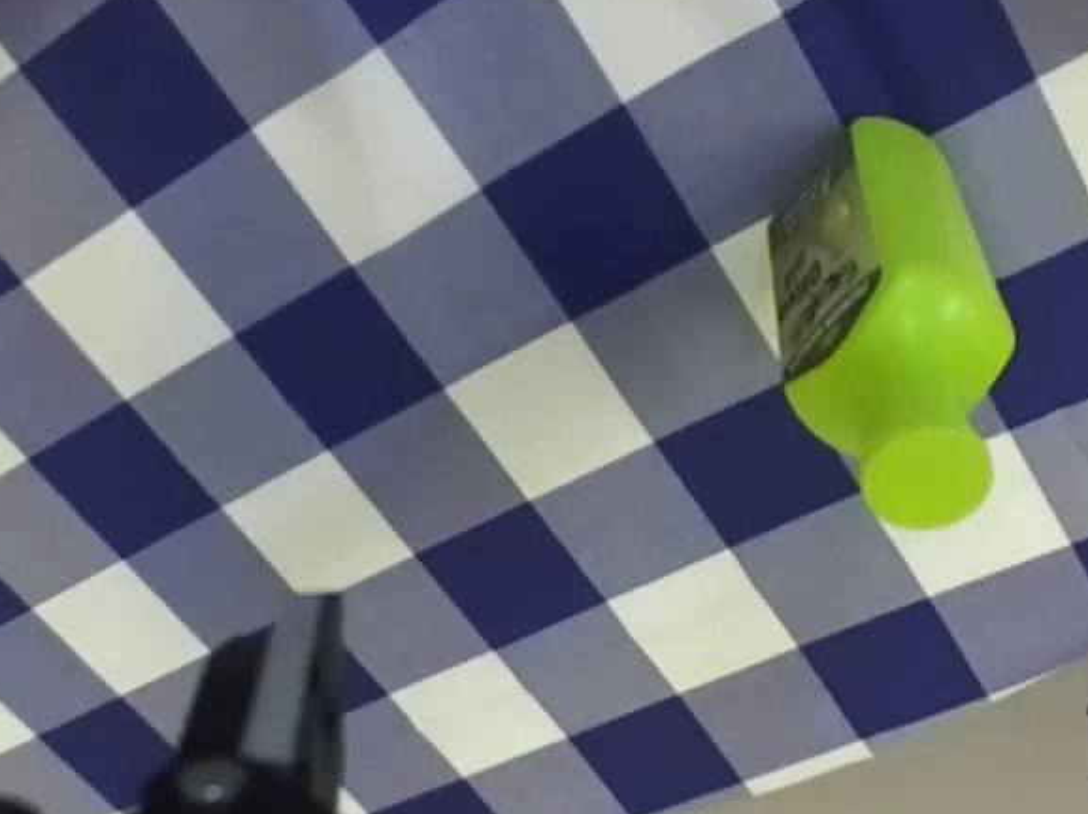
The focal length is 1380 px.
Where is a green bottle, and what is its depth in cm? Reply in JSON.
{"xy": [892, 313], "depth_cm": 26.0}
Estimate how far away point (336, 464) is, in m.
0.405
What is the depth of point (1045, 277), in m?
0.344
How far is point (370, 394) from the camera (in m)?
0.389
